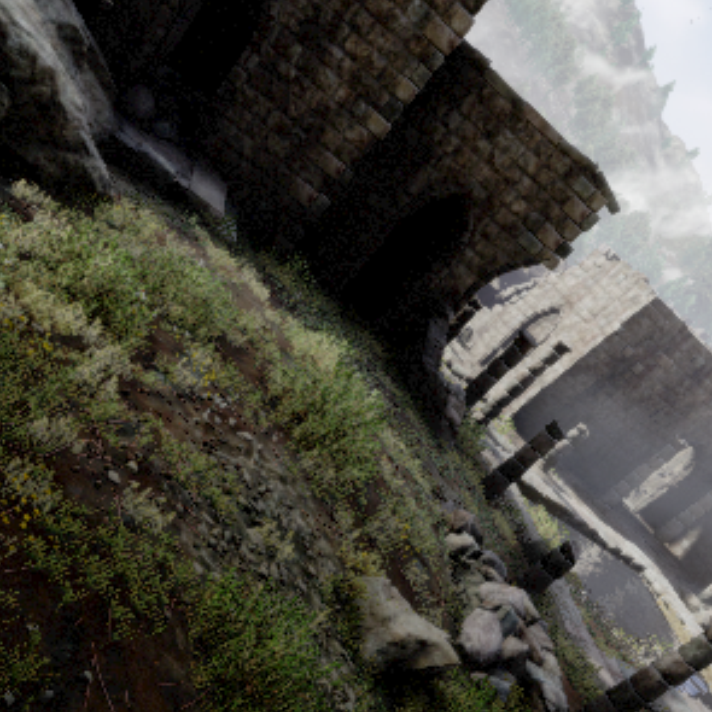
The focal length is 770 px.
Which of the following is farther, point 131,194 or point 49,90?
point 131,194

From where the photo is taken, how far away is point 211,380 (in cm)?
926

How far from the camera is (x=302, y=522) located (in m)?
8.43

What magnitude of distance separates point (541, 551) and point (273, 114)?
1221 centimetres

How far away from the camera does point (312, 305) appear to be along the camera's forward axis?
16.4 meters

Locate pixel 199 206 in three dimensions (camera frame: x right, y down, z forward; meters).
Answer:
(-3.13, -2.84, 15.43)

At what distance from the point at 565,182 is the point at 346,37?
655 centimetres

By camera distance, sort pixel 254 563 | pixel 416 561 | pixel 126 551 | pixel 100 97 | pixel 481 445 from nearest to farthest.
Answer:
1. pixel 126 551
2. pixel 254 563
3. pixel 416 561
4. pixel 100 97
5. pixel 481 445

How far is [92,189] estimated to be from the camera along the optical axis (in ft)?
38.7

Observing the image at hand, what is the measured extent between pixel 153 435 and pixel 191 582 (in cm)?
183

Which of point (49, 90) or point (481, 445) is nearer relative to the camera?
point (49, 90)

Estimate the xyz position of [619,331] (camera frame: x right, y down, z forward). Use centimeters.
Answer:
(940, -63, 2963)

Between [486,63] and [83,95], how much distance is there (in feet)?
29.9

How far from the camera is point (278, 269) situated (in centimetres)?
1644

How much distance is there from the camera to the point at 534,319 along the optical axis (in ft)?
113

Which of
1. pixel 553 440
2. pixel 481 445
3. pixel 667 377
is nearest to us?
pixel 553 440

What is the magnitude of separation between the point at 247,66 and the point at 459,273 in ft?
24.3

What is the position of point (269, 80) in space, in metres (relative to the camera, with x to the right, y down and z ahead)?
(-1.89, -5.57, 16.88)

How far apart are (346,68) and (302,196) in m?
2.71

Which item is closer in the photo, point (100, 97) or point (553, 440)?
point (100, 97)

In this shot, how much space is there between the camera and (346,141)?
57.9 feet

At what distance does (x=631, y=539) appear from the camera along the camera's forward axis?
102ft

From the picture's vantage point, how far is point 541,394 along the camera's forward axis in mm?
30779
